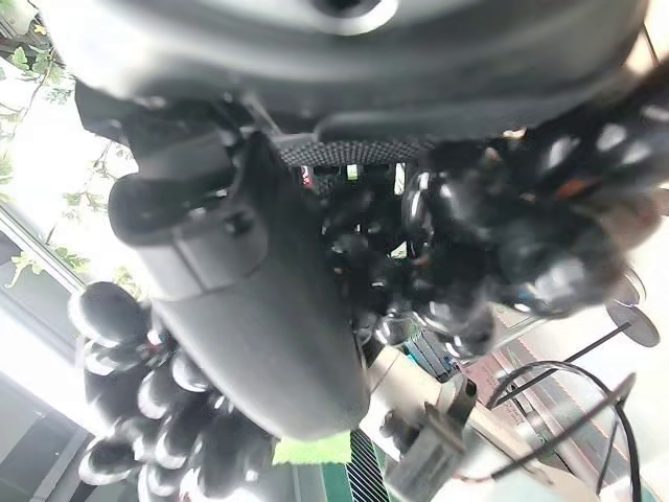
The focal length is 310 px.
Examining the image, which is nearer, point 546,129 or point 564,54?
point 564,54

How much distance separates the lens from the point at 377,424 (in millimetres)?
176

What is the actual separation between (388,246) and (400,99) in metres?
0.066

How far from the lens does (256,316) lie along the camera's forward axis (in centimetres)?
6.9

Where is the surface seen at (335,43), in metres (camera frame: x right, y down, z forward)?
(0.000, -0.031, 0.046)

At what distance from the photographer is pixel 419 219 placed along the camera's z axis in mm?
91

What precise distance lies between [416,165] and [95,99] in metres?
0.069

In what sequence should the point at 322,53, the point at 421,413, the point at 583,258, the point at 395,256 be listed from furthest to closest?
the point at 421,413
the point at 395,256
the point at 583,258
the point at 322,53

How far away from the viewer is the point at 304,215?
0.237 feet

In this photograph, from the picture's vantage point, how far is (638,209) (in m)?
0.078

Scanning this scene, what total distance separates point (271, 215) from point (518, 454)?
223 millimetres

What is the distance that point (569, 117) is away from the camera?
0.254ft

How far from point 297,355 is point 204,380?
2.34 inches

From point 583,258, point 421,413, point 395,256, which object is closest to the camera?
point 583,258

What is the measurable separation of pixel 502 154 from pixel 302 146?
0.053m

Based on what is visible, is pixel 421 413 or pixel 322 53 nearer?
pixel 322 53

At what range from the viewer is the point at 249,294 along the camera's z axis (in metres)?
0.067

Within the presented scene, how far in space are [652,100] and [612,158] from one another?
1.3 centimetres

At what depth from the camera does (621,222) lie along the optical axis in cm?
7.7

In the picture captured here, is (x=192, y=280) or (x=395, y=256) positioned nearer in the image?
(x=192, y=280)

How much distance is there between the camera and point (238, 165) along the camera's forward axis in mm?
59

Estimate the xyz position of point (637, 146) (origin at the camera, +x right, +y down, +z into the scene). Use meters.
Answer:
(0.068, -0.025, 0.071)

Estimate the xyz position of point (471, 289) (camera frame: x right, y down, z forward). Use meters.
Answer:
(0.036, 0.008, 0.082)
